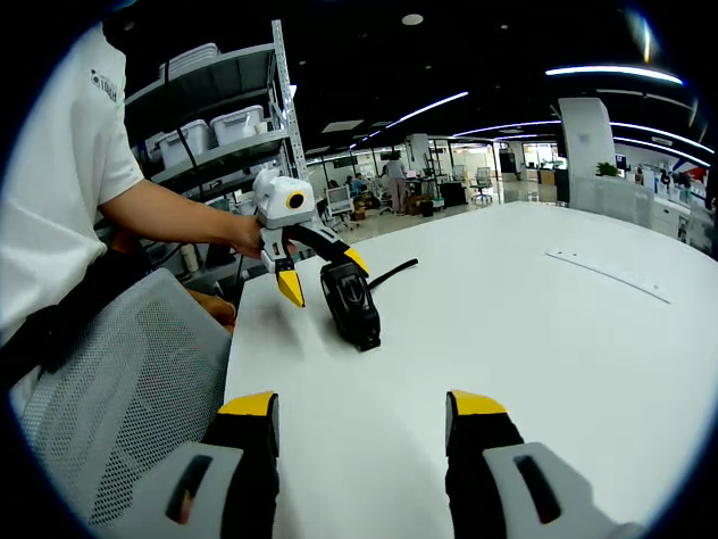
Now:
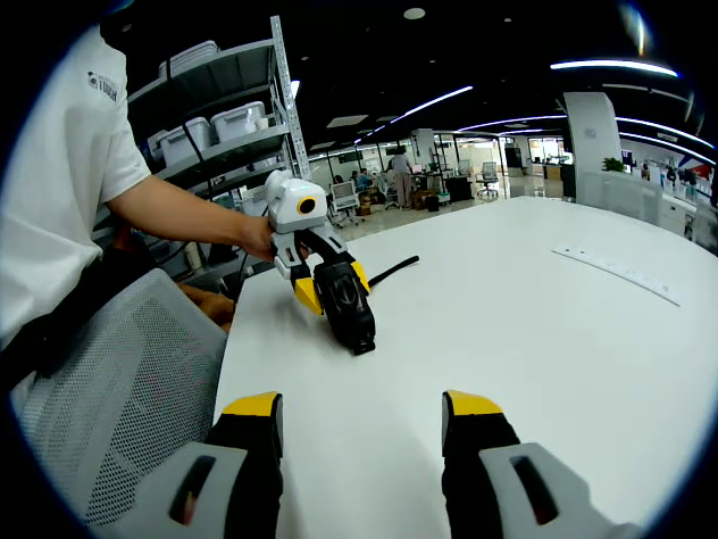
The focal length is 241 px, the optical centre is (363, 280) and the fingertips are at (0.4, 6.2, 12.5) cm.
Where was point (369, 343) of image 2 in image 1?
[375, 339]
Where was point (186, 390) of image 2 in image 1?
[191, 391]
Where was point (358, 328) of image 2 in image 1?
[364, 325]
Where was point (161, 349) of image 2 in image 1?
[166, 349]
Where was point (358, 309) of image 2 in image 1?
[364, 307]
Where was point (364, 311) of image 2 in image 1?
[369, 308]
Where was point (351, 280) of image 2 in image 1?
[358, 279]
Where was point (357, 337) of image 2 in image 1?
[364, 333]
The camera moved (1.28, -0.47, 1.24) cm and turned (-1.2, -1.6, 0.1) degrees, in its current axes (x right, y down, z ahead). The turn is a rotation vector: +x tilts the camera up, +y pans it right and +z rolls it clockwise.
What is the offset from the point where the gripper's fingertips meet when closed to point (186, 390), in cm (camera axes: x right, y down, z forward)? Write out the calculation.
In image 1: (191, 391)
Lens distortion: too large to triangulate
Depth: about 20.6 cm
Right of the camera: about -21.0 cm
Down from the camera: about 13.0 cm
Offset = (right, down, depth) - fingertips = (-21.0, 13.0, 20.6) - (0.4, 6.2, 12.5) = (-21.4, 6.8, 8.1) cm
If I closed now, would that point be between the fingertips? no
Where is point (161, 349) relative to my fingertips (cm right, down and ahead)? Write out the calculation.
In image 1: (166, 349)
Lens distortion: too large to triangulate
Depth: about 20.5 cm
Right of the camera: about -24.4 cm
Down from the camera: about 8.3 cm
Offset = (right, down, depth) - fingertips = (-24.4, 8.3, 20.5) - (0.4, 6.2, 12.5) = (-24.8, 2.1, 8.0) cm
If I closed now, would that point be between the fingertips? no
